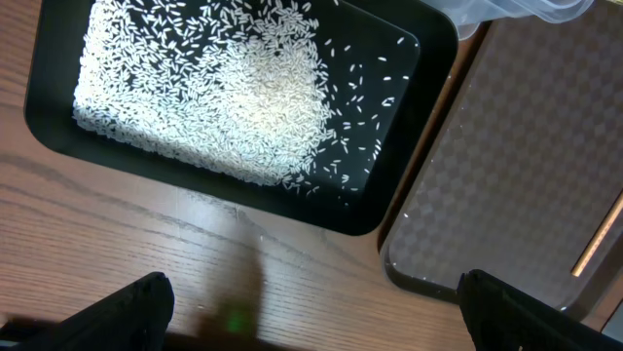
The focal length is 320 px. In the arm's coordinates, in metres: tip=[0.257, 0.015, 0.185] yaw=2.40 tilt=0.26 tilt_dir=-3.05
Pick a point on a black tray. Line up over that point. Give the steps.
Black tray: at (421, 58)
Going straight down, the gripper lands at: (274, 157)
Offset right in the image ≈ 0.127 m
Offset up in the image ≈ 0.085 m
Image right, in the arm's axes = (cos(yaw), sin(yaw)) = (cos(2.40), sin(2.40)) = (-0.737, 0.675)
Image up, in the arm's axes = (-sin(yaw), cos(yaw)) = (-0.675, -0.737)
Move = offset right · image right + offset up · image up = 0.127 · (-0.737, 0.675) + 0.085 · (-0.675, -0.737) = (-0.151, 0.023) m
New position = tip + move = (0.257, 0.015) + (-0.151, 0.023) = (0.106, 0.038) m
Distance to move = √((-0.151)² + 0.023²) = 0.153 m
Lined up before moving (within 0.02 m)? 0.153 ≥ 0.02, so no
